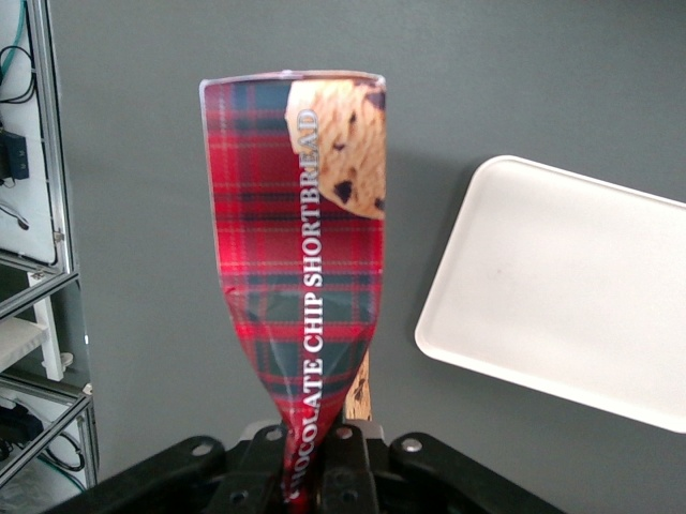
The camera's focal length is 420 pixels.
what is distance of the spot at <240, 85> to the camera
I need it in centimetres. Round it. Somewhere near 9 cm.
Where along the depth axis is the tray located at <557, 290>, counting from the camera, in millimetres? Somewhere near 483 mm.
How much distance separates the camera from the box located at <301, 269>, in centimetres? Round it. 10 cm from the camera.
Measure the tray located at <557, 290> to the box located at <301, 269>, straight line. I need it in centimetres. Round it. Estimated: 46 cm.
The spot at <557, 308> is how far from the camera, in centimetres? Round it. Its depth is about 49 cm.
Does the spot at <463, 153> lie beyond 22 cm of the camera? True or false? True
